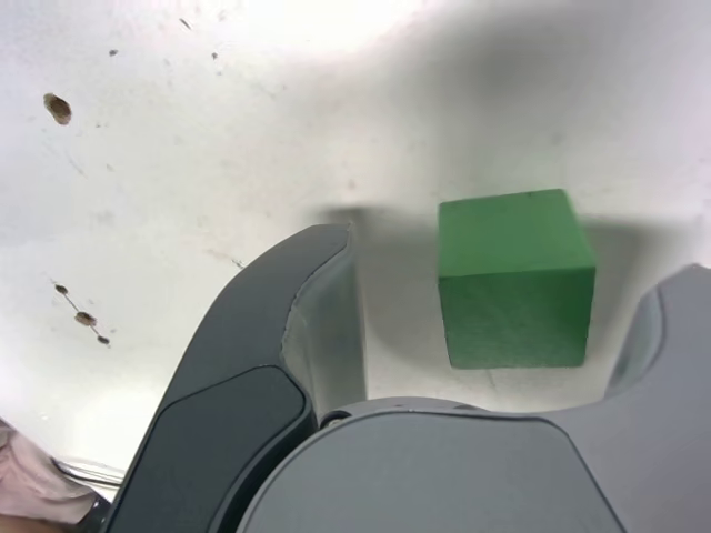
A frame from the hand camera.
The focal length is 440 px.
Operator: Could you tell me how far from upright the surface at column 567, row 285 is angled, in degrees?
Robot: 87 deg
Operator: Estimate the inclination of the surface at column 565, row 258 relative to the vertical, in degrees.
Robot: 4 deg
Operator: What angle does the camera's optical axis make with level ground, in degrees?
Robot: 50 deg
